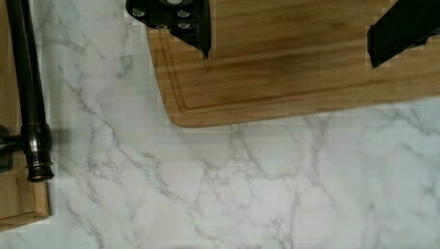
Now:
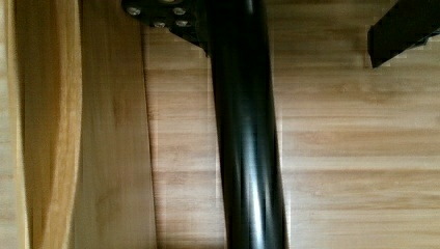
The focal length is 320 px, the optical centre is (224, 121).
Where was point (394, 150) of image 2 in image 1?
[311, 45]
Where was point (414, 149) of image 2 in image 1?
[320, 43]
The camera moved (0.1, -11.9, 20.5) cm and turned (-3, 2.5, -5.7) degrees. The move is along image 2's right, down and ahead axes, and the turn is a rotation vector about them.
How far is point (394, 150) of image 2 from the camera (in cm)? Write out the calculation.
In image 1: (311, 45)
Lens distortion: small
Corrected for the turn = (311, 45) rotated by (3, -2.5, 5.7) degrees = (305, 36)
Disparity in y = 36 - 150 = -114 px
Pixels from centre = 36 - 121 = -85 px
Depth = (focal length · move down - pixels from centre · move ahead) / disparity = (320 · (-11.9) - (-85) · 20.5) / (-114) = (-3808 - (-1742.5)) / (-114) = -2065.5 / (-114) = 18.1 cm
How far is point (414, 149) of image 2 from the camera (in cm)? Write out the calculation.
In image 1: (320, 43)
Lens distortion: small
Corrected for the turn = (320, 43) rotated by (3, -2.5, 5.7) degrees = (314, 35)
Disparity in y = 35 - 149 = -114 px
Pixels from centre = 35 - 121 = -86 px
Depth = (focal length · move down - pixels from centre · move ahead) / disparity = (320 · (-11.9) - (-86) · 20.5) / (-114) = (-3808 - (-1763)) / (-114) = -2045 / (-114) = 17.9 cm
